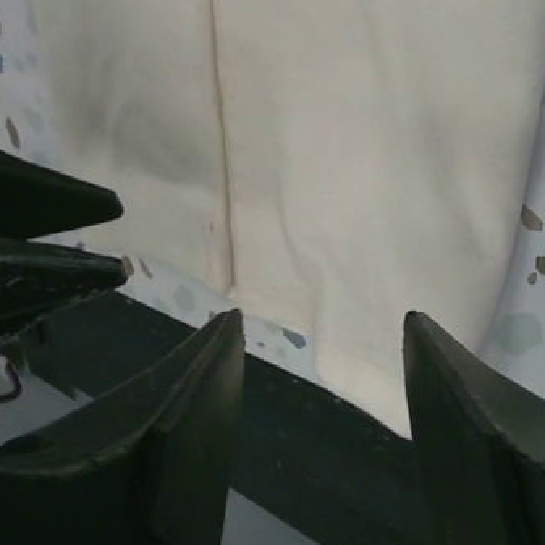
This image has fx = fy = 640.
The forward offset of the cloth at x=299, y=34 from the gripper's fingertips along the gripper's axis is 12.0 centimeters.
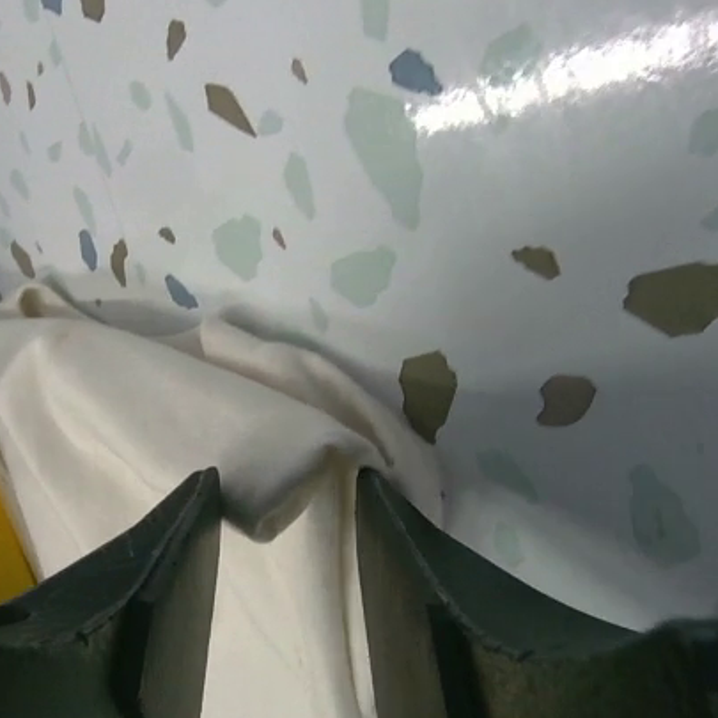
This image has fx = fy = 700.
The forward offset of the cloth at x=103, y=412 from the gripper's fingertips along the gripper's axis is 4.6 centimeters.
